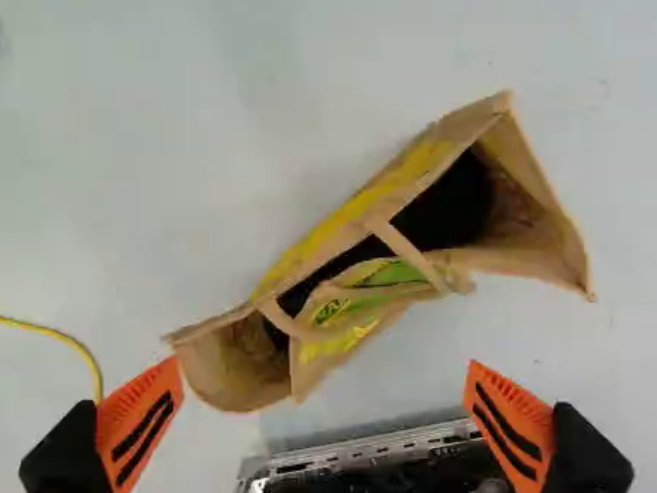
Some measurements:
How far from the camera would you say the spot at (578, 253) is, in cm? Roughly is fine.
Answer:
34cm.
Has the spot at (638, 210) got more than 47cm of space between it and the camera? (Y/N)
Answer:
Y.
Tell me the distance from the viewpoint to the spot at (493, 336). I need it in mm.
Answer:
690mm.
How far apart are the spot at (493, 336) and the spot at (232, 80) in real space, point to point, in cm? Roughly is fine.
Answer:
66cm.
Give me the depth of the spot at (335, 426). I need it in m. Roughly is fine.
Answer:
0.73m.
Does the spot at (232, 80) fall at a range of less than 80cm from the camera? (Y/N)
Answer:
Y.
